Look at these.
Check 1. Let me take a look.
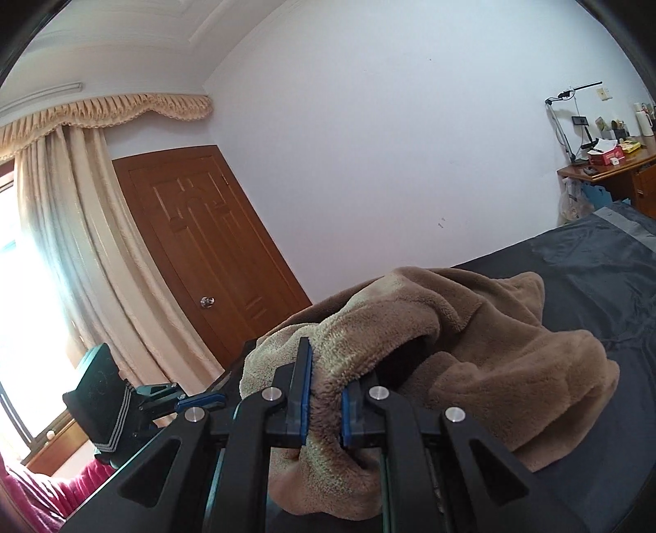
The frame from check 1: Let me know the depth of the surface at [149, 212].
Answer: 1.31 m
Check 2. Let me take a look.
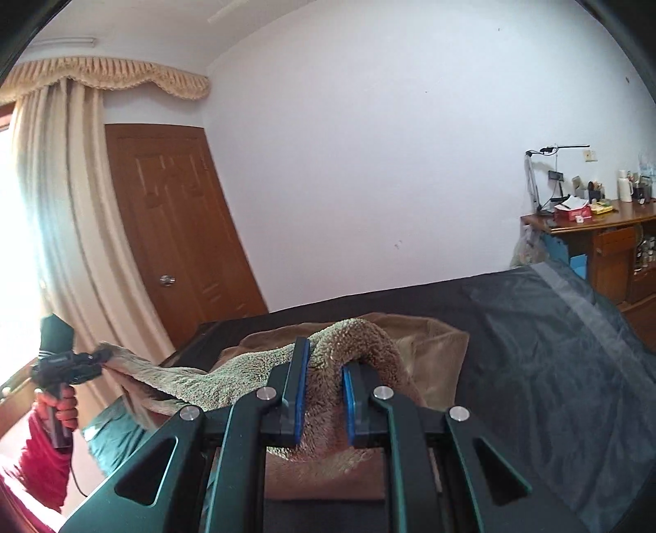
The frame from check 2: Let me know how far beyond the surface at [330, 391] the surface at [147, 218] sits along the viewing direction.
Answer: 1.19 m
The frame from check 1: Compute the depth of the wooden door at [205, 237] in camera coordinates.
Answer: 1.60 m
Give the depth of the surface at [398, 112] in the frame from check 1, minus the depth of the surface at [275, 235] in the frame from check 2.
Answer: -0.74 m
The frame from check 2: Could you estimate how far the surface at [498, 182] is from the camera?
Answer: 1.27 m
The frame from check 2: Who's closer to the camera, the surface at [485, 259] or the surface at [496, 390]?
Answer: the surface at [496, 390]
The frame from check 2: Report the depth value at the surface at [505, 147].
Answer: 1.16 m
